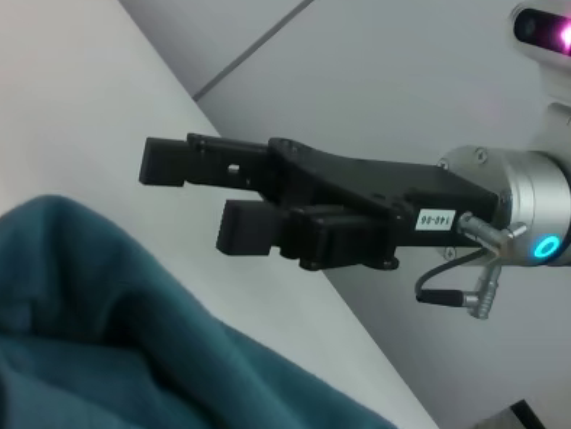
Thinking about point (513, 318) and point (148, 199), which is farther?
point (513, 318)

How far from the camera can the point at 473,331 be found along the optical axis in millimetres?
761

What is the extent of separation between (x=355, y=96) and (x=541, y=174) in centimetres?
33.0

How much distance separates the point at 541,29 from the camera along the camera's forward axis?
1.324ft

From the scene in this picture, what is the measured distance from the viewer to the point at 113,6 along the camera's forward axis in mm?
730

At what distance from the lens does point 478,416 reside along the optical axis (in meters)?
0.788

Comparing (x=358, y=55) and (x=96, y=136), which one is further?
(x=358, y=55)

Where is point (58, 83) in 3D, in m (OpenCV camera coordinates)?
(-0.154, -0.089, 0.607)

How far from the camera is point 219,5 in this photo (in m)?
0.750

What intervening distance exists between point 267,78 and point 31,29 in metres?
0.211

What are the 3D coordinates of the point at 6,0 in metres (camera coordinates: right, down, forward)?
(-0.191, -0.147, 0.616)

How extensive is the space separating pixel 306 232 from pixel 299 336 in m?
0.338

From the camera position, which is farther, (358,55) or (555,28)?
(358,55)

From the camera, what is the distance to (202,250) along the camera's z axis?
625mm

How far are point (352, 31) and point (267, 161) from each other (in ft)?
1.112

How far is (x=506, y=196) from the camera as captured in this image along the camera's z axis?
40.3 cm

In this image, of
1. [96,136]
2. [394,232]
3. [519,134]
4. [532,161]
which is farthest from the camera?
[519,134]

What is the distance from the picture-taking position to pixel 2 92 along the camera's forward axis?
0.554 m

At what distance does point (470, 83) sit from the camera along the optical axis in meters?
0.696

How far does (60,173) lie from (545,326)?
1.380ft

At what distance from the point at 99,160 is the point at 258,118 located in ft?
0.689

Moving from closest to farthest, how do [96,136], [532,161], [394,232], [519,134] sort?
[394,232] < [532,161] < [96,136] < [519,134]

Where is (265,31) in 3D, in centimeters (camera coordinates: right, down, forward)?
(-1.6, -15.4, 74.3)
